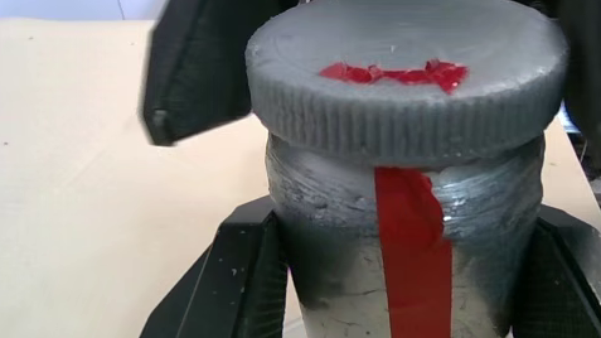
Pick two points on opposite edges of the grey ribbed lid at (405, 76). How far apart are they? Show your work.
Real span ≈ 4.2 cm
Opposite edges: (248, 76), (565, 76)
Apparent span = 565 - 248 = 317 px
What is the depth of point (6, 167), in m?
0.388
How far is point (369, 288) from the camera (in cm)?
7.2
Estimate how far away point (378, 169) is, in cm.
6.3
